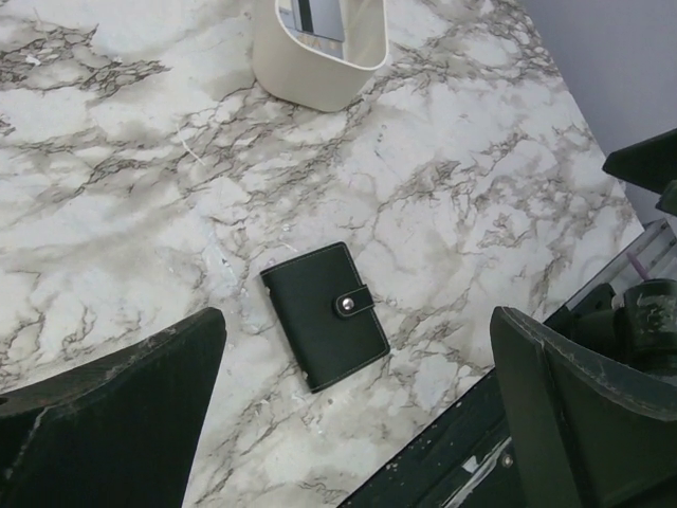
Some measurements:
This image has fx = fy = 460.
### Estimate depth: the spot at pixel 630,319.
42.6 cm

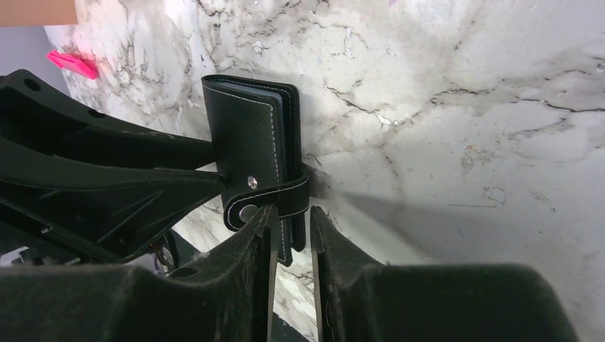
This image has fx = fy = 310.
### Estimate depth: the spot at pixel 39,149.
17.5 cm

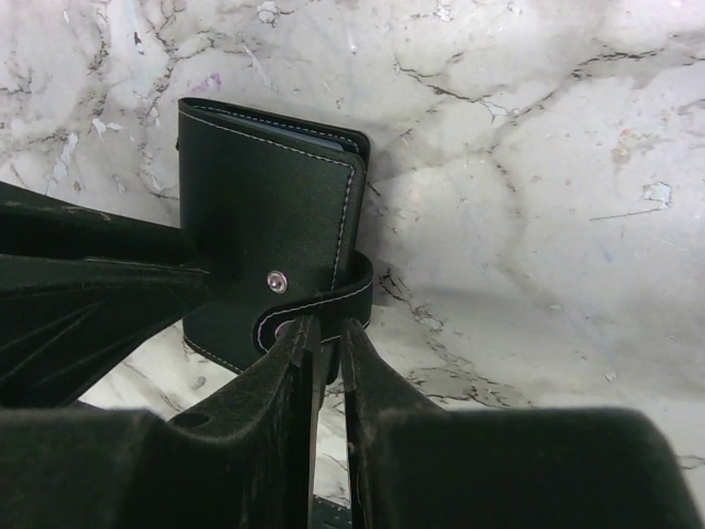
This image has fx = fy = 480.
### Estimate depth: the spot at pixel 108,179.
21.8 cm

